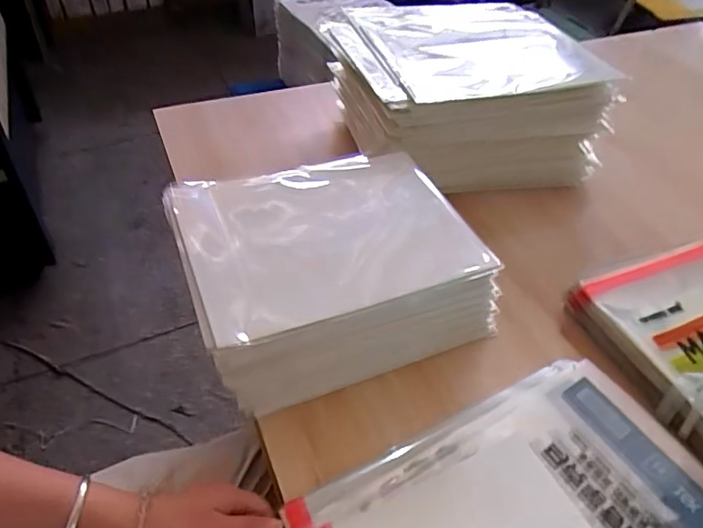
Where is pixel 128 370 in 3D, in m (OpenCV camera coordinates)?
(-0.589, 0.282, 1.430)

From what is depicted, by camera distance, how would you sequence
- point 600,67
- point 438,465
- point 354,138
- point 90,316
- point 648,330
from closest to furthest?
1. point 438,465
2. point 648,330
3. point 600,67
4. point 354,138
5. point 90,316

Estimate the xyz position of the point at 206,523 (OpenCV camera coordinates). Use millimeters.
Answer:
(-107, 191, 404)

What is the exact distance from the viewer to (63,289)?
1.524 meters

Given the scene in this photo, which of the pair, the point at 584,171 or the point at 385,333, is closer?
the point at 385,333

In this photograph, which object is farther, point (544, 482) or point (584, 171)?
point (584, 171)

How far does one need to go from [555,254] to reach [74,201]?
1.638 metres

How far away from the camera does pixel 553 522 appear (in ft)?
1.529

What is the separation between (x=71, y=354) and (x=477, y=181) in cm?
121.9

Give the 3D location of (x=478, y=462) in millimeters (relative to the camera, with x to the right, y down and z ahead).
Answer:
(112, 176, 493)

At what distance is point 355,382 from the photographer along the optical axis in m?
0.544

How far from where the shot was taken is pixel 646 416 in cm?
53.1

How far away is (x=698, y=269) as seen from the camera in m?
0.633

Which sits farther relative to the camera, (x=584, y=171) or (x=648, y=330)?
(x=584, y=171)

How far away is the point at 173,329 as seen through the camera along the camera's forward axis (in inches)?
60.52

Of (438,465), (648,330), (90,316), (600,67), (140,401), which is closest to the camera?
(438,465)

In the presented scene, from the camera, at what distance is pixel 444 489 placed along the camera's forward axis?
473mm

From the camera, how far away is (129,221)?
76.80 inches

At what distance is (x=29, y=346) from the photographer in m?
1.463

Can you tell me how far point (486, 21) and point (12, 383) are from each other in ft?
4.551

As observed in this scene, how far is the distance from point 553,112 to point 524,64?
0.077 meters

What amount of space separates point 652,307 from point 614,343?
0.064 metres

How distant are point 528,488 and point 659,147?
872mm
